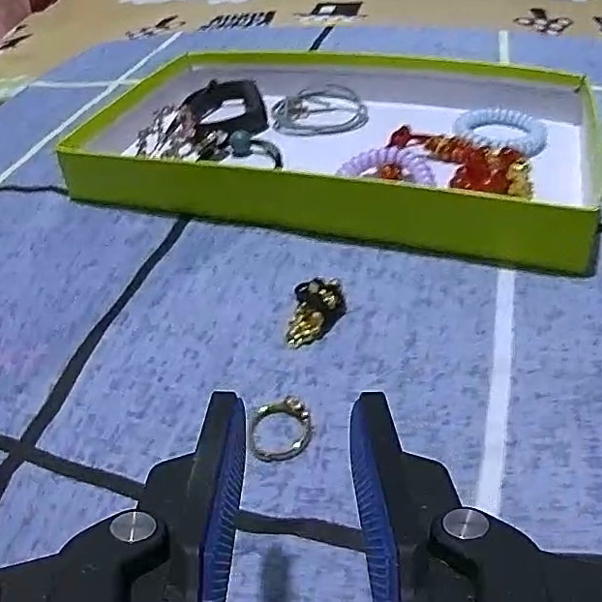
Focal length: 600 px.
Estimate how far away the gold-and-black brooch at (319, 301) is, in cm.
23.6
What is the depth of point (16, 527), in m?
0.165
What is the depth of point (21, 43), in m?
0.883
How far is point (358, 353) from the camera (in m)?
0.214
